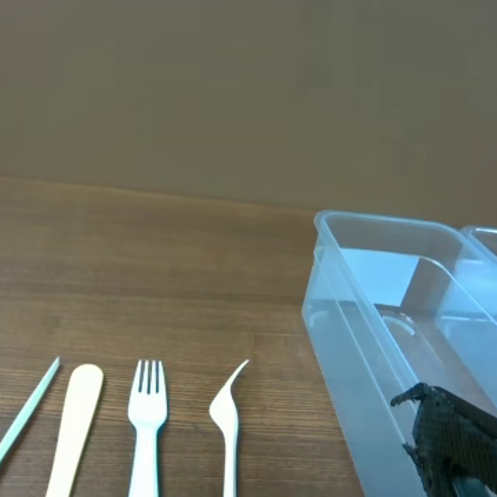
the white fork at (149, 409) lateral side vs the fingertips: left
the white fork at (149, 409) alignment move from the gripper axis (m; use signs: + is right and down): (-0.036, 0.157)
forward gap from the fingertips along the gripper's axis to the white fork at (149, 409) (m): 0.152
